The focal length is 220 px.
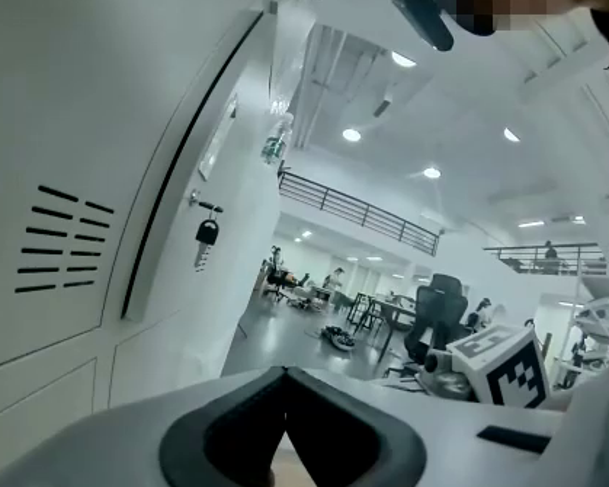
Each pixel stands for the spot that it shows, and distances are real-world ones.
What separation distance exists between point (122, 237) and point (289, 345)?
7.747 ft

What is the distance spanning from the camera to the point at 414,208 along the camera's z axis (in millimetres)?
5661

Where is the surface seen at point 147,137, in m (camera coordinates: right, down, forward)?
(-0.118, -0.084, 0.136)

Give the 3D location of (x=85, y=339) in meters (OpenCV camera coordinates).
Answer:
(-0.171, 0.073, 0.113)

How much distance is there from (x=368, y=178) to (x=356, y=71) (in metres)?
2.605

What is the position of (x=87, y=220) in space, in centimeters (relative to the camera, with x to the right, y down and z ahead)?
(-13.8, -1.8, 10.3)

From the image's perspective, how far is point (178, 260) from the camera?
0.245 m

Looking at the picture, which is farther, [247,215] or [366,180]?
[366,180]

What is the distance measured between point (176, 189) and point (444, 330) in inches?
91.74

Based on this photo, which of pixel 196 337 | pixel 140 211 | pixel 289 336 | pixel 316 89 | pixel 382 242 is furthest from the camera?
pixel 382 242

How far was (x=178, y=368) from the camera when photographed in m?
0.398

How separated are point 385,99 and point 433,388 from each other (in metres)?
5.180

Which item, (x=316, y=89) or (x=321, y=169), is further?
(x=321, y=169)

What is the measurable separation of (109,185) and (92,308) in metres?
0.098

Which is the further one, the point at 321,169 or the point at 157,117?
the point at 321,169

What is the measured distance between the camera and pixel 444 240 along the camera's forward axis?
5.318 m

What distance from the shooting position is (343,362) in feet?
7.328

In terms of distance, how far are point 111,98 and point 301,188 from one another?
559.9 centimetres

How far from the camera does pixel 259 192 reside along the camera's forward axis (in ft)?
1.690

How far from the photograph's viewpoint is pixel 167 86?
13.3 centimetres

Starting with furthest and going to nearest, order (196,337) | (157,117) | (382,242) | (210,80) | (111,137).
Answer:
(382,242) > (196,337) > (210,80) > (157,117) > (111,137)

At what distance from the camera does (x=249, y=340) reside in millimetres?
1994

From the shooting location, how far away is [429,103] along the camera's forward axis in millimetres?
3898
